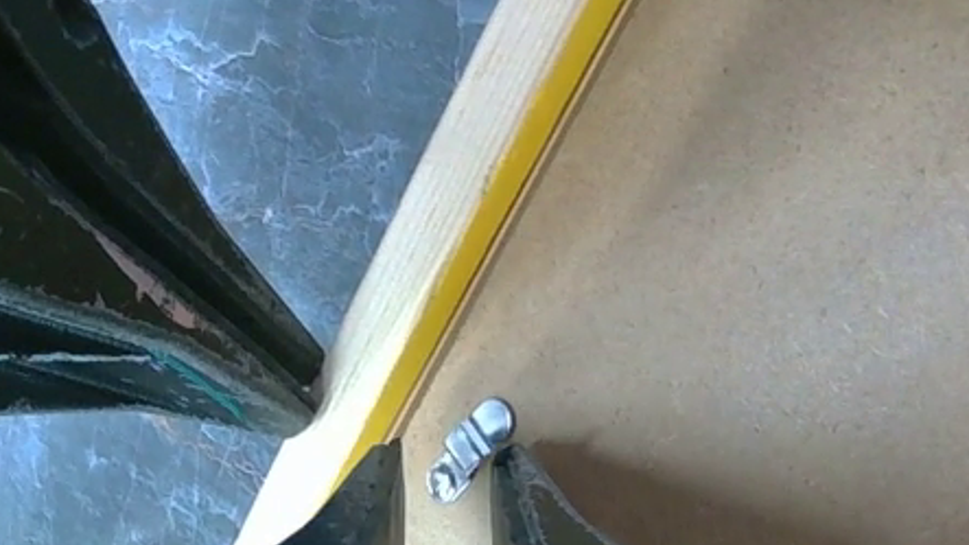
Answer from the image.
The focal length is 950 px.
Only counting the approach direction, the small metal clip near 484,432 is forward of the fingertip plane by 0.7 centimetres.
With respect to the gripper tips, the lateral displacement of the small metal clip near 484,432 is 0.6 centimetres to the right.
